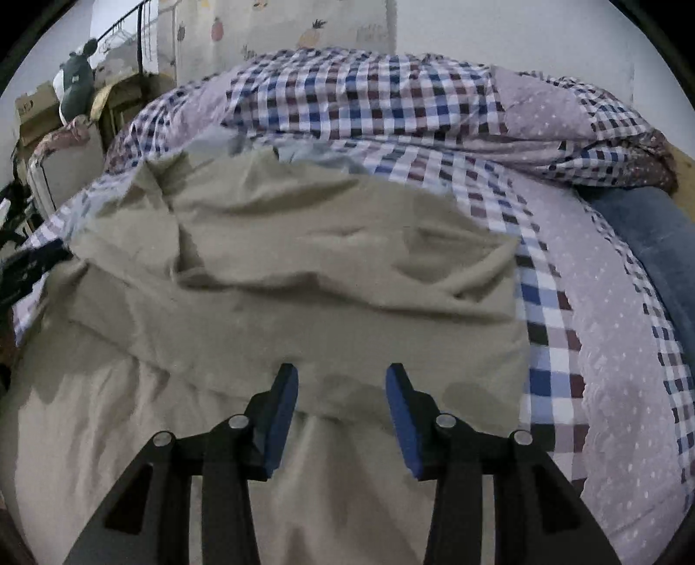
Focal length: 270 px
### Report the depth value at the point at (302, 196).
0.206 m.

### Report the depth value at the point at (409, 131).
0.479 m.

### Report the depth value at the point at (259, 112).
0.510 m.

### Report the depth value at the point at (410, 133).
0.485 m.

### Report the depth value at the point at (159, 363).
0.149 m.

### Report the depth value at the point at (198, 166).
0.244 m.

